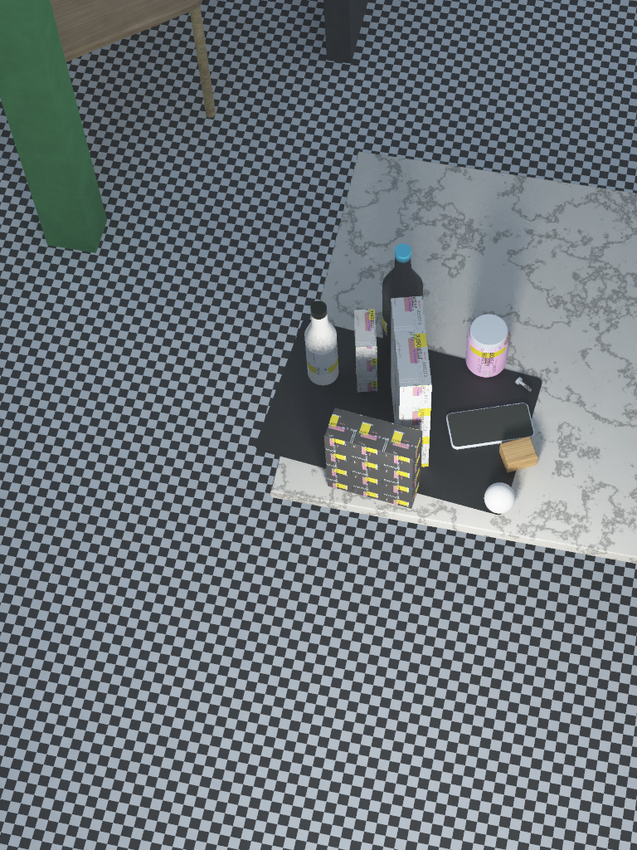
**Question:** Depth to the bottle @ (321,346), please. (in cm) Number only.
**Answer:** 304

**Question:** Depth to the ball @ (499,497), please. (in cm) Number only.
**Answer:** 297

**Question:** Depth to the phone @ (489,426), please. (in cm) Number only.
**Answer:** 309

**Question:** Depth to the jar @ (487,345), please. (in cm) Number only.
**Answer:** 305

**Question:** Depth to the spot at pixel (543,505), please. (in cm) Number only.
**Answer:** 302

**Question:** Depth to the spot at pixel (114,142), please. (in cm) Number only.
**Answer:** 453

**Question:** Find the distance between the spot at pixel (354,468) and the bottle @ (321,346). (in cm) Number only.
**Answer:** 25

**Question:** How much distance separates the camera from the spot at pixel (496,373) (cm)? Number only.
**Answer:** 314

